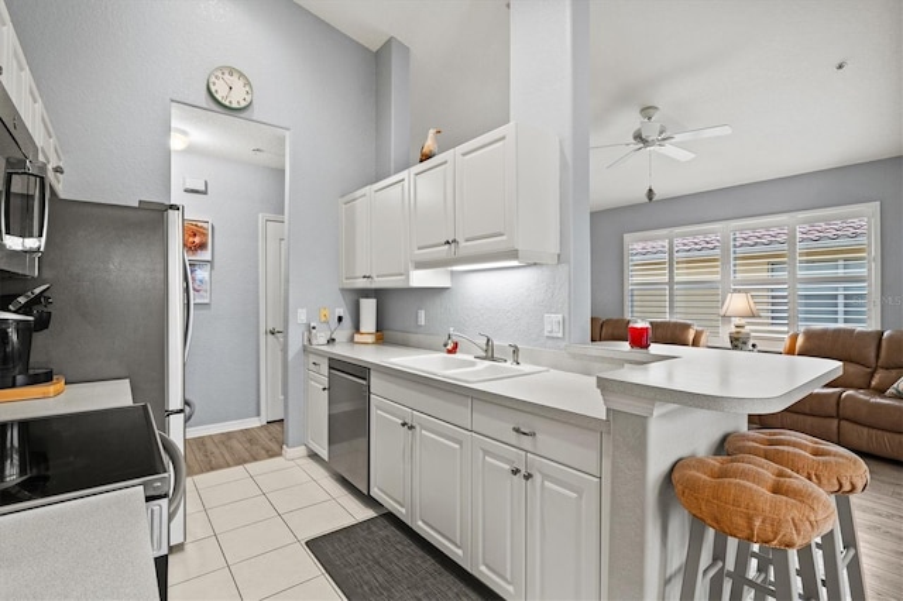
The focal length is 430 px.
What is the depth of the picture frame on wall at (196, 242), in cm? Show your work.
Edges: (197, 219), (197, 260)
Physical size ≈ 38.3 cm
Size in pixels = 260 − 219 = 41 px
Depth = focal length × physical size ÷ size in pixels = 430 × 38.3 ÷ 41 = 401.7 cm
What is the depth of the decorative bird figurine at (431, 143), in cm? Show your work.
Edges: (435, 127), (423, 161)
Physical size ≈ 23.3 cm
Size in pixels = √((435 − 423)² + (161 − 127)²) = 36 px
Depth = focal length × physical size ÷ size in pixels = 430 × 23.3 ÷ 36 = 278.3 cm
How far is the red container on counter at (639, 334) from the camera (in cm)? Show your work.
Edges: (639, 320), (639, 349)
Physical size ≈ 13.6 cm
Size in pixels = 349 − 320 = 29 px
Depth = focal length × physical size ÷ size in pixels = 430 × 13.6 ÷ 29 = 201.7 cm
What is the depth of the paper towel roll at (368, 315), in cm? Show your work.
Edges: (367, 298), (367, 333)
Physical size ≈ 29.7 cm
Size in pixels = 333 − 298 = 35 px
Depth = focal length × physical size ÷ size in pixels = 430 × 29.7 ÷ 35 = 364.9 cm
